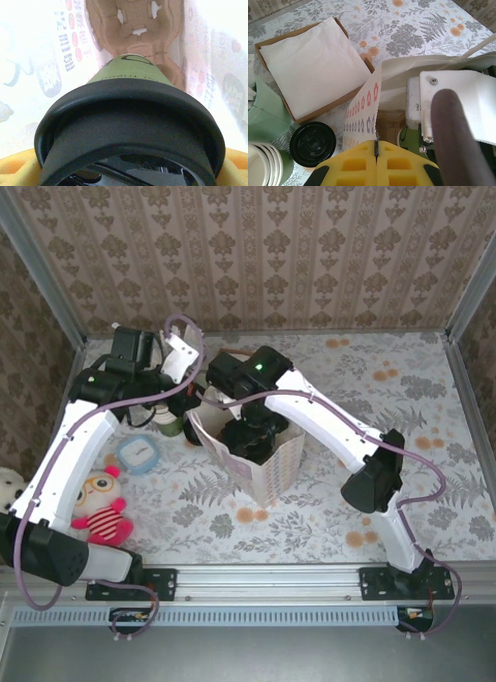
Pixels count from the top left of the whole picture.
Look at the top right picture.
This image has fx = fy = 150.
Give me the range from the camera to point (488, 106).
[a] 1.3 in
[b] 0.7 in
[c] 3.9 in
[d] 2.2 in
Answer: [c]
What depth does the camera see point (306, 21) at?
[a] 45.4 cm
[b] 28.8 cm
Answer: [a]
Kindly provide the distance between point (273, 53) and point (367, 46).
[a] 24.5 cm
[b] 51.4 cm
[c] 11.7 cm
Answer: [a]
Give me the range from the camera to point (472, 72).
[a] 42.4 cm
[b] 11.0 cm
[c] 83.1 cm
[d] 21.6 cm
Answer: [b]
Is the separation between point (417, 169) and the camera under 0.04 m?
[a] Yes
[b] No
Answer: [b]
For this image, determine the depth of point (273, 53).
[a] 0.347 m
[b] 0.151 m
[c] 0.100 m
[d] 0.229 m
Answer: [a]
